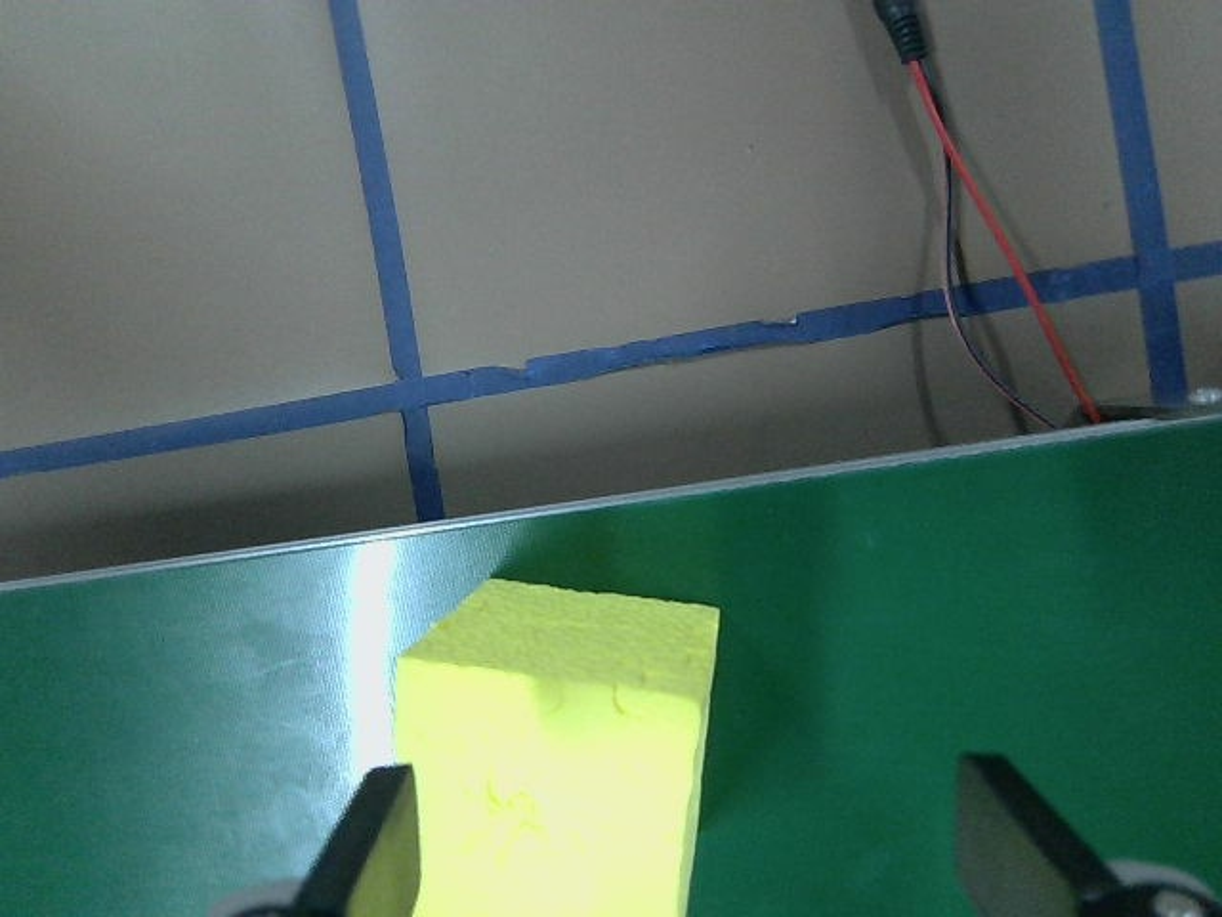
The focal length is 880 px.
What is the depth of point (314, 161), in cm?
30.2
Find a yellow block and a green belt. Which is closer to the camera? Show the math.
Yellow block: pixel (556, 755), depth ≈ 18.0 cm
Green belt: pixel (955, 633), depth ≈ 21.3 cm
Compare the depths: 18.0 < 21.3
Closer to the camera: yellow block
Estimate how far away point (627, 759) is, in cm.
17.7
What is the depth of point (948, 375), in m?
0.28
